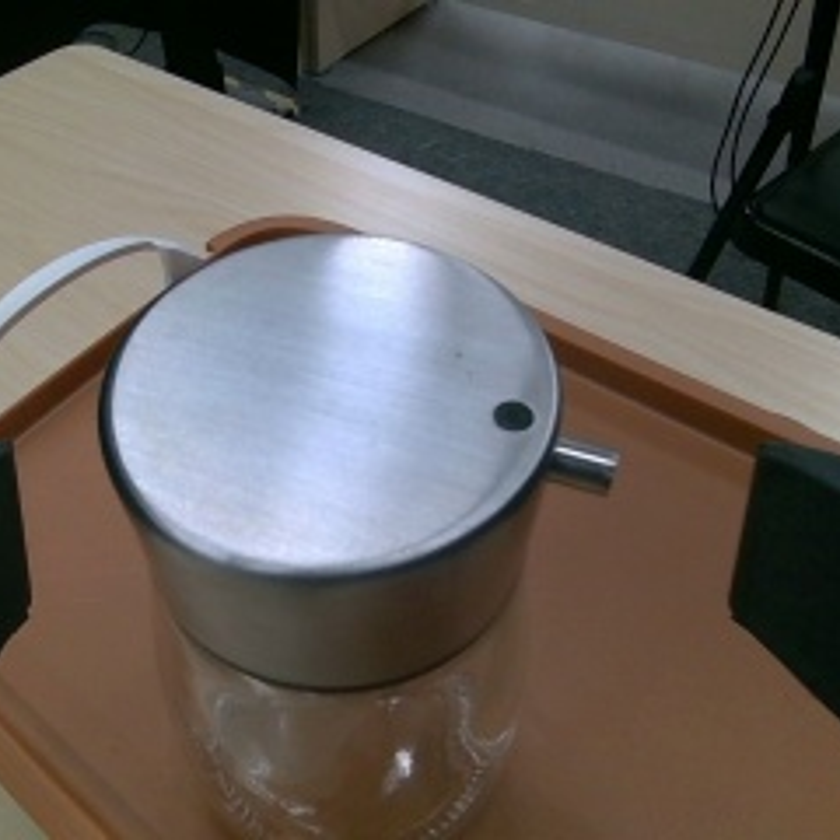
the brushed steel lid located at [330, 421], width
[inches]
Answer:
Around 1.8 in across.
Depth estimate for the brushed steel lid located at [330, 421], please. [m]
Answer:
That's 0.081 m.
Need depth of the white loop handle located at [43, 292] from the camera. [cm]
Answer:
Close to 21.2 cm.
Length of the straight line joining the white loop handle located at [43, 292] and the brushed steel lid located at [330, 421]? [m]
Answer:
About 0.156 m.
